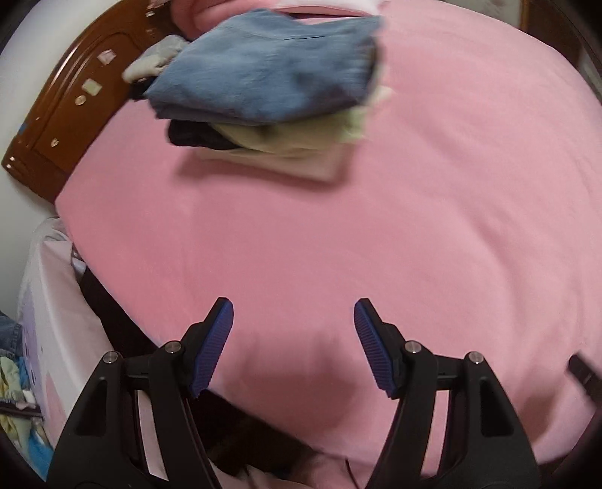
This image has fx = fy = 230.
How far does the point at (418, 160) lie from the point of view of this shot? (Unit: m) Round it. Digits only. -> 0.25
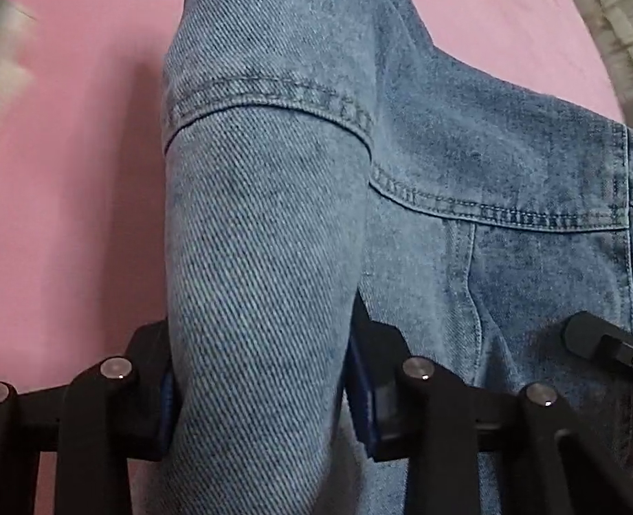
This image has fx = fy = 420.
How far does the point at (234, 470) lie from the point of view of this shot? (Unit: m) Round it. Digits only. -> 0.08
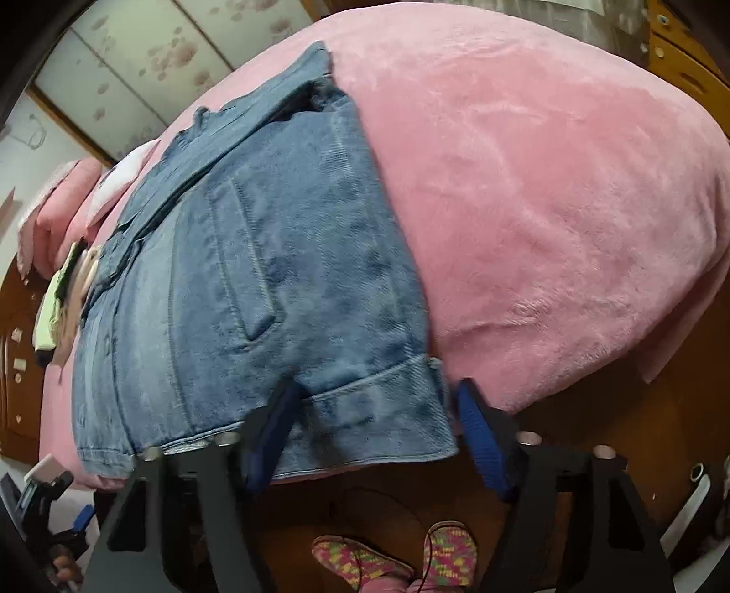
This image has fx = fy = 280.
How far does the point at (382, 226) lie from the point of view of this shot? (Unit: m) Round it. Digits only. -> 0.11
